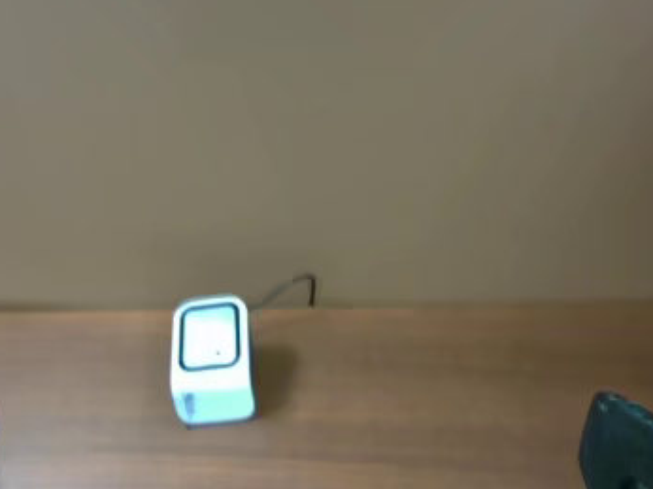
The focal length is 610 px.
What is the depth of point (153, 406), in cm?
72.5
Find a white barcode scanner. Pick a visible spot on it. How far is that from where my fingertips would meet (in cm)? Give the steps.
Where the fingertips would meet: at (285, 419), depth: about 9.5 cm
White barcode scanner: at (210, 329), depth: about 71.0 cm
Forward = object depth - fingertip depth = 71.0 - 9.5 = 61.5 cm
Right of the fingertips: about -8.8 cm
Down from the fingertips: about 12.2 cm
Total distance = sqrt(forward^2 + right^2 + down^2) = sqrt(61.5^2 + (-8.8)^2 + 12.2^2) = 63.3 cm
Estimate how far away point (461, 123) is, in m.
0.657
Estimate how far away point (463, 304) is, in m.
0.795
